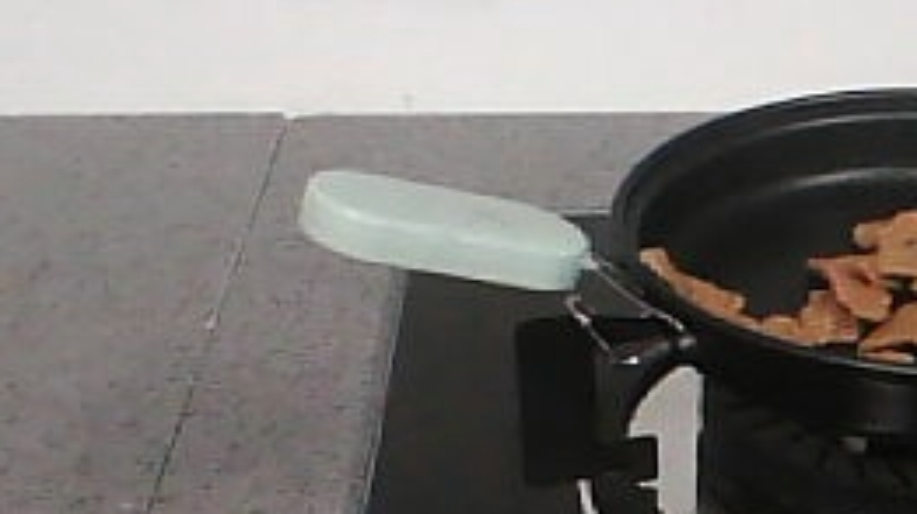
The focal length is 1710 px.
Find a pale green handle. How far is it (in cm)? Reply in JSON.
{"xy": [393, 222], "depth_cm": 36.4}
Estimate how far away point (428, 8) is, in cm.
68.6
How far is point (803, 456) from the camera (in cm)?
43.2
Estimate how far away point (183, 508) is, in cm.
47.7
